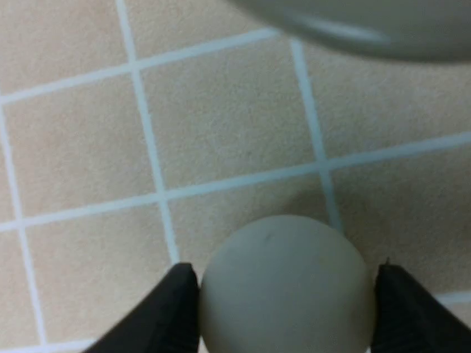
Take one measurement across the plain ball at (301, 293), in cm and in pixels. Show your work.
Real size ≈ 3.7 cm
Endpoints: (200, 293), (374, 293)
Apparent size = 374 − 200 = 174 px
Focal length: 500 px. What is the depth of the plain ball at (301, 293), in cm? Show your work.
Depth = focal length × real size ÷ apparent size = 500 × 3.7 ÷ 174 = 10.6 cm
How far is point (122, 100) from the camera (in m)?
0.146
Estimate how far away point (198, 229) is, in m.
0.141
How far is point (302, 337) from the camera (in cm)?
9.7
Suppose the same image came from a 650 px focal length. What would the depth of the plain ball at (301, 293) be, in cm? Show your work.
Depth = focal length × real size ÷ apparent size = 650 × 3.7 ÷ 174 = 13.8 cm
